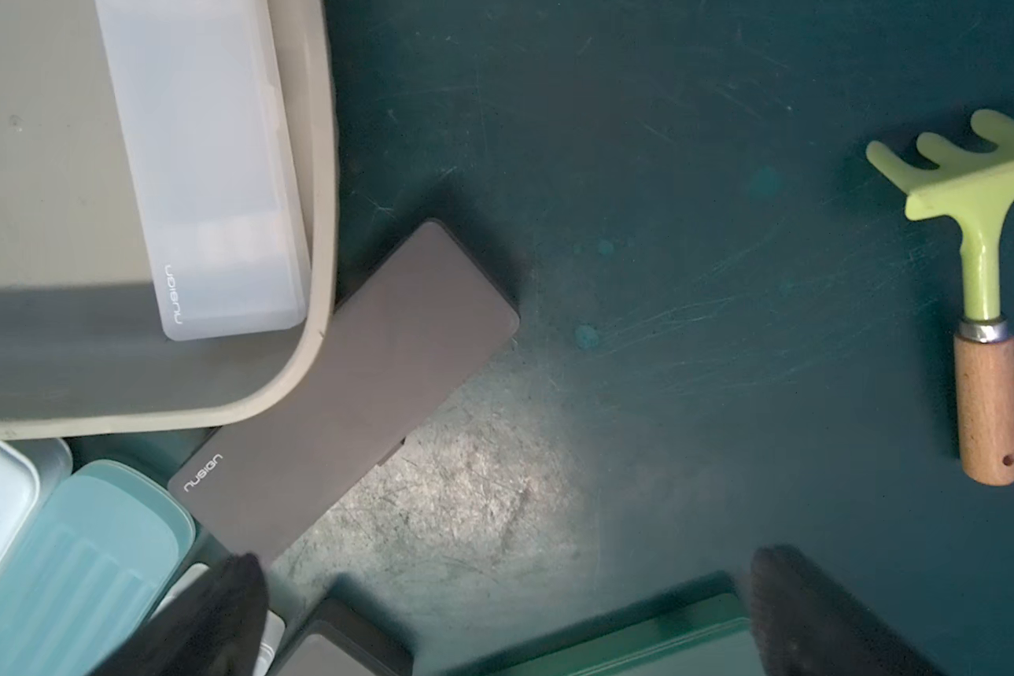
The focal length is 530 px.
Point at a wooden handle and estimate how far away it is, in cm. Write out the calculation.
Location: (982, 360)
Edge pixels: (984, 342), (988, 485)
Apparent span = sqrt((988 - 984)**2 + (485 - 342)**2) = 143 px
True span ~ 7.6 cm
Distance from the camera = focal length * true span / apparent span = 530 * 7.6 / 143 = 28.2 cm
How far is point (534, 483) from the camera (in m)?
0.302
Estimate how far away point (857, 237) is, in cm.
27.8
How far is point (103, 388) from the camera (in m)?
0.242
